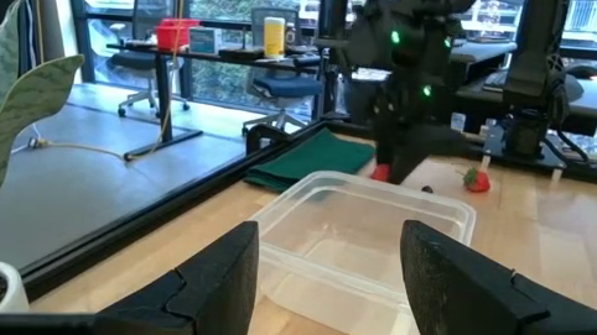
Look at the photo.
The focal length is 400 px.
Q: What's the as-the-crow-flies distance from the point at (191, 80) to the point at (261, 93)? Use mm. Roughly is fine. Answer in JSON.
A: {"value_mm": 852}
Q: Need to know the nearer one: the point at (520, 92) or the point at (442, 314). Answer in JSON.
A: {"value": "point at (442, 314)"}
Q: From the point at (362, 12), how far is the point at (442, 314)? Use mm. Roughly is fine. Answer in JSON.
A: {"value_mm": 434}
